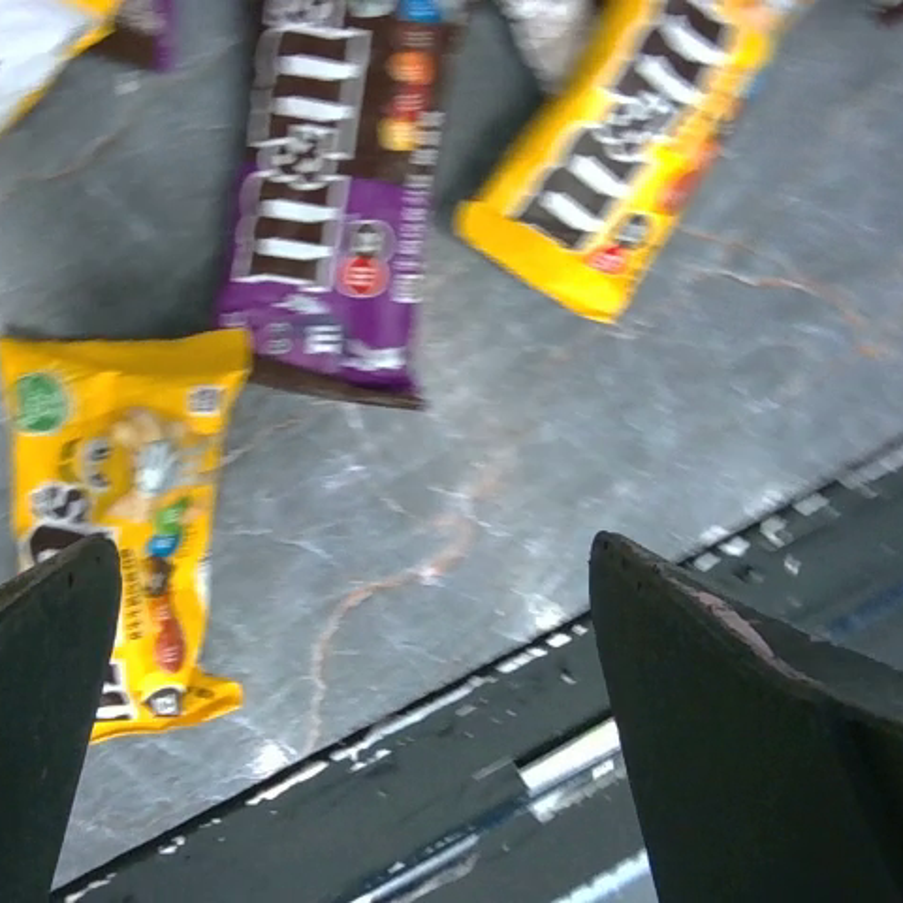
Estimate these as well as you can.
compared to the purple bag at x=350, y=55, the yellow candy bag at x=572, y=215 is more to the right in this shot.
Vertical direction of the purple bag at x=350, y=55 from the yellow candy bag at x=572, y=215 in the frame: up
